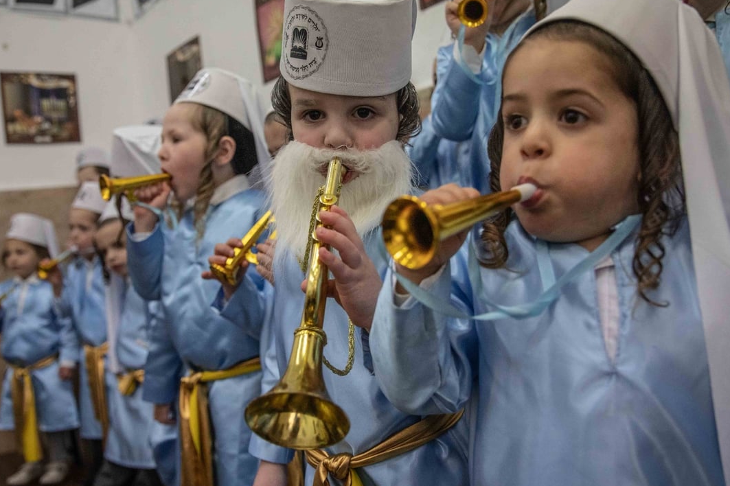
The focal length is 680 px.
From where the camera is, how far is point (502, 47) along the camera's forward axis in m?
1.73

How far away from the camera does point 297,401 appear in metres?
0.96

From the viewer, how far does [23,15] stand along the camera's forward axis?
5.13m

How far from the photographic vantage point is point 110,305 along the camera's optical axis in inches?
142

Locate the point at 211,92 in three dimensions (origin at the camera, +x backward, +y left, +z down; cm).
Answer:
(-214, 48, -47)

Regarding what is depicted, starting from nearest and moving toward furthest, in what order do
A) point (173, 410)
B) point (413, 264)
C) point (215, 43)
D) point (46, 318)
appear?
point (413, 264) → point (173, 410) → point (215, 43) → point (46, 318)

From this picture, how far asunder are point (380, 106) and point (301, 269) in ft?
1.17

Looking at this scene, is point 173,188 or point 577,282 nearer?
point 577,282

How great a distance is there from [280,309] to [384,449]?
404 mm

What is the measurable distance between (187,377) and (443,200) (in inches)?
57.2

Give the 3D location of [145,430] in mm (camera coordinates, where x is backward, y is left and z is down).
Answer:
(-3443, 1105, 941)

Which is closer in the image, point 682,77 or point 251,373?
point 682,77

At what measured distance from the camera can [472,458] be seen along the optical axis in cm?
110

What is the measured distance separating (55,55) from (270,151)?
155 inches

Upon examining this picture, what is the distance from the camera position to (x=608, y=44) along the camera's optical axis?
0.94 metres

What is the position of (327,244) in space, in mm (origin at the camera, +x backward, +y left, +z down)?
(-1066, 59, 2)

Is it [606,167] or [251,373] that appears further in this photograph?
[251,373]

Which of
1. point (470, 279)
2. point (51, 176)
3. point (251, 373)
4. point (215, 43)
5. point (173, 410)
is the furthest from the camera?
point (51, 176)

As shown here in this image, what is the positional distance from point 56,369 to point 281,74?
366 cm

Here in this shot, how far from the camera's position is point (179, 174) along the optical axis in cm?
213

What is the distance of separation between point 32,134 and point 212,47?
8.52 ft

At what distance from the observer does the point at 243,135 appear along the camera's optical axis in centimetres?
212

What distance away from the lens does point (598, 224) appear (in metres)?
0.97
